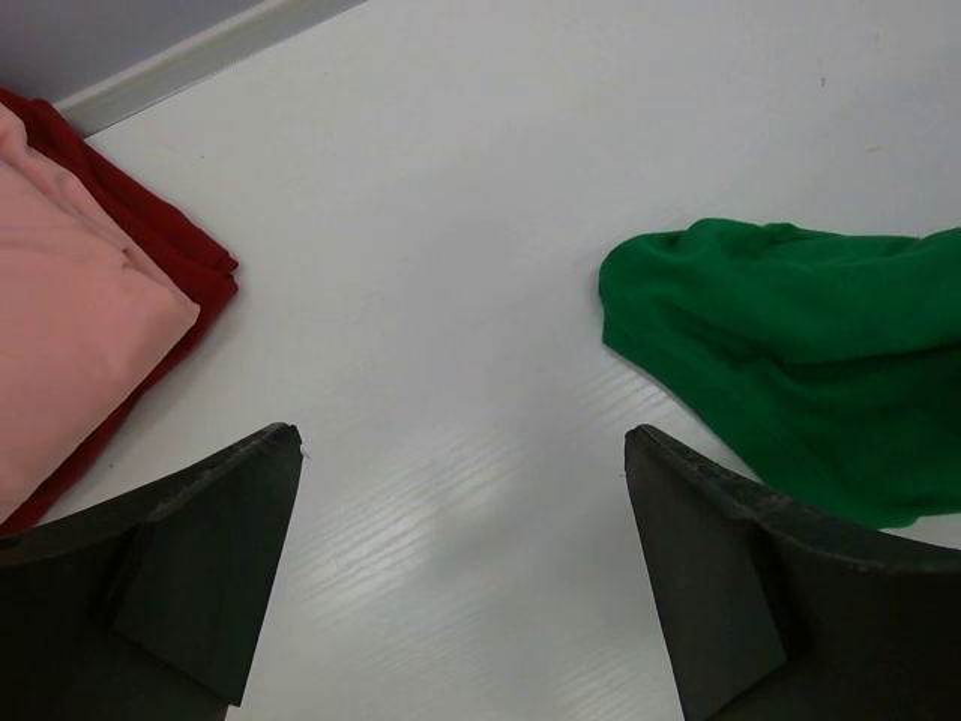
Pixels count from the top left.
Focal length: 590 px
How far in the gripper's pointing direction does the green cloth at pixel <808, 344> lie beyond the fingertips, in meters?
About 0.096 meters.
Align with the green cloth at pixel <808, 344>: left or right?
It's right for the green cloth at pixel <808, 344>.
